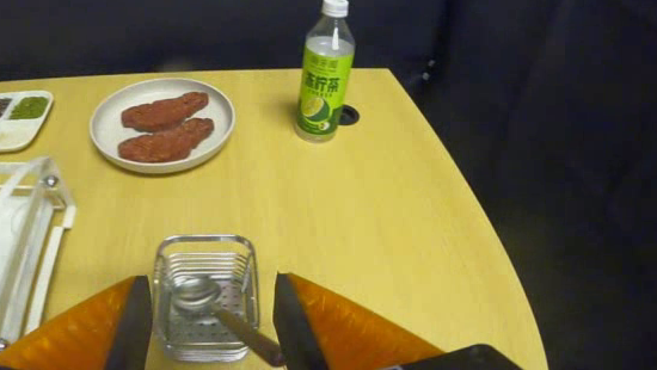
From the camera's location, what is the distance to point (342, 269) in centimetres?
39.1

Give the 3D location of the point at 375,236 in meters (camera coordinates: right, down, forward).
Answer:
(0.054, 0.065, 0.427)

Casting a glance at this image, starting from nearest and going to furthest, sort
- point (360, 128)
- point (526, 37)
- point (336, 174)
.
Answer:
point (336, 174) → point (360, 128) → point (526, 37)

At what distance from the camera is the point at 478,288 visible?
0.39 meters

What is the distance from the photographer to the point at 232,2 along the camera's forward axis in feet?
2.06

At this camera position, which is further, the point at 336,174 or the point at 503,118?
the point at 503,118

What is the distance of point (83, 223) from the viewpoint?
359 mm

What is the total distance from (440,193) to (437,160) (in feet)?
0.23

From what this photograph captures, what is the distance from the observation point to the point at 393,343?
0.348 feet

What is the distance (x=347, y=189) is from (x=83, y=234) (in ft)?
1.00

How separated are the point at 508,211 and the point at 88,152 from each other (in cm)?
88.1

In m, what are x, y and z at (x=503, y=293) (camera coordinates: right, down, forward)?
(0.200, 0.139, 0.388)

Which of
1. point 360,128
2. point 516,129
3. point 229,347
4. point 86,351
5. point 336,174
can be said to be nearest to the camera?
point 86,351

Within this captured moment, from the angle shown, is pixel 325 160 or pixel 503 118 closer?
pixel 325 160

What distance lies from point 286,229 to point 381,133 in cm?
24.1

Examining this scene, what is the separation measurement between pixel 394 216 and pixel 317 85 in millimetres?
203

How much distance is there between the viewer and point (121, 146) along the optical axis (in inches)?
17.31

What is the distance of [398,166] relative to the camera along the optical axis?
51.8 centimetres

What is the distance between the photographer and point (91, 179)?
0.41 meters

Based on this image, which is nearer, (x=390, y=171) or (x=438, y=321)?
(x=438, y=321)

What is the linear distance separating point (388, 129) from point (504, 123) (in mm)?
411

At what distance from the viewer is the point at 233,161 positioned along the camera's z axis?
476 mm

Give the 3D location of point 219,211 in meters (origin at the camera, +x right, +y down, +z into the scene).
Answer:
(-0.117, 0.035, 0.414)
